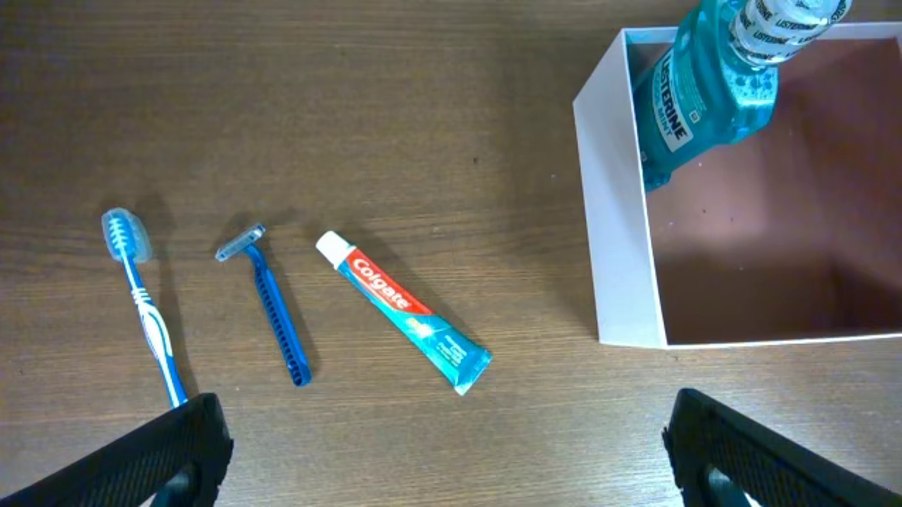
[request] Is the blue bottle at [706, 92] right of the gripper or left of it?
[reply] right
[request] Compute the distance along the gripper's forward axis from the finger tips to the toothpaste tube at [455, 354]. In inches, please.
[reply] 7.2
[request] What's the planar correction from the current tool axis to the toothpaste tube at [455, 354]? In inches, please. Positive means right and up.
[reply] 0.1, -5.0
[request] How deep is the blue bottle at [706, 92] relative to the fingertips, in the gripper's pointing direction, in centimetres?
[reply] 17.8
